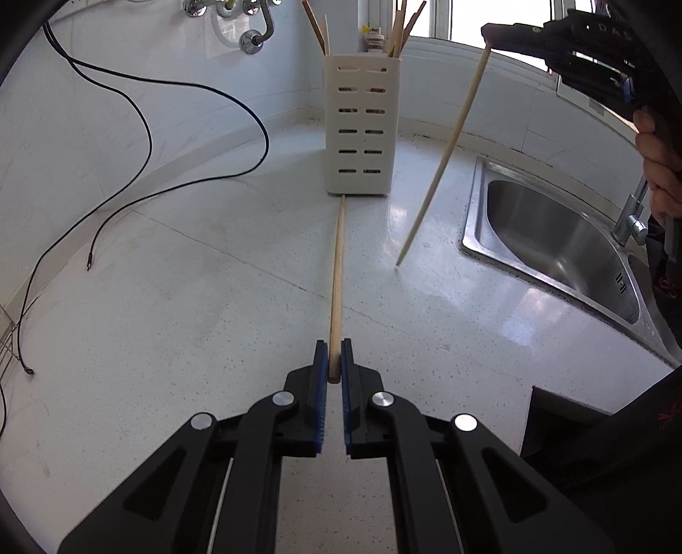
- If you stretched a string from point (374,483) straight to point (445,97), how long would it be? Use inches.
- roughly 27.3in
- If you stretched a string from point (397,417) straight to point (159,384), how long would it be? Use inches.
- roughly 6.3in
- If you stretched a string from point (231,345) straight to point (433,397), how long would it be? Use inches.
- roughly 5.3in
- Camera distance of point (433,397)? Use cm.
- roughly 14.1cm
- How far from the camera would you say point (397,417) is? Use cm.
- roughly 7.0cm
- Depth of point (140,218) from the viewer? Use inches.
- roughly 11.5in
